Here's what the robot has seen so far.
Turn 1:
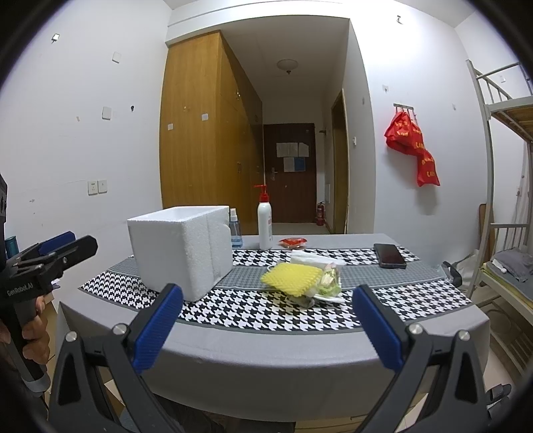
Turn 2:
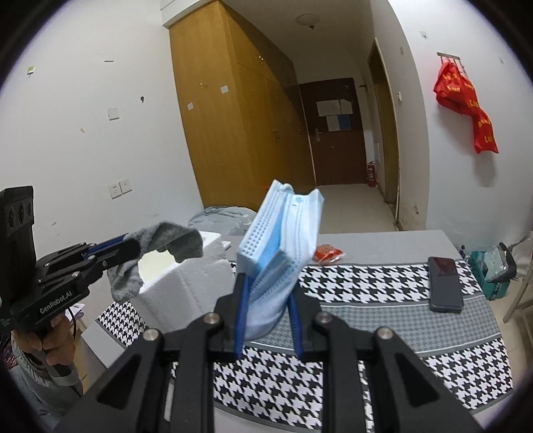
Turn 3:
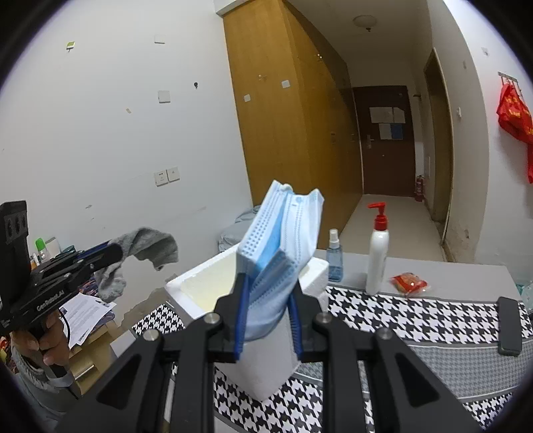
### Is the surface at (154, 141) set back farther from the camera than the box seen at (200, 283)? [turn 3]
Yes.

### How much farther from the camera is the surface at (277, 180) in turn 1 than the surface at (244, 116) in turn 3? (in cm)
256 centimetres.

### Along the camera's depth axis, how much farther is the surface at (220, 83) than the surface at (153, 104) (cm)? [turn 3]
38 centimetres.

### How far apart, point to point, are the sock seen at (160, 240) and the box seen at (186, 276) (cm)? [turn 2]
13 centimetres.

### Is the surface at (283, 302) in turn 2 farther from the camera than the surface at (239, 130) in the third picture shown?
No.

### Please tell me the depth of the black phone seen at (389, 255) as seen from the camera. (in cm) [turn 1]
50 centimetres.

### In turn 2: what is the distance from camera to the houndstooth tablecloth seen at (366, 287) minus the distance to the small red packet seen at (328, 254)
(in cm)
-10 centimetres.

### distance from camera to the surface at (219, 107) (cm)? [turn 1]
155 centimetres.

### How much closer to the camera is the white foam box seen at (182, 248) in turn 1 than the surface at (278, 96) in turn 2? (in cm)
179 centimetres.

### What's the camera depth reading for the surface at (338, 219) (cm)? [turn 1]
296 centimetres.

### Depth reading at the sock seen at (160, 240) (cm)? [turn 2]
17 centimetres.

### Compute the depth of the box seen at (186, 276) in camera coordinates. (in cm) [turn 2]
29 centimetres.

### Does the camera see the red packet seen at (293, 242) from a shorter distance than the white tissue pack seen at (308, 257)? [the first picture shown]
No.

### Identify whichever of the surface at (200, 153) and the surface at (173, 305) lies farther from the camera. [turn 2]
The surface at (200, 153).

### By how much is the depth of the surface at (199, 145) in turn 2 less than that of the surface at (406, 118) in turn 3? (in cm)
95 centimetres.

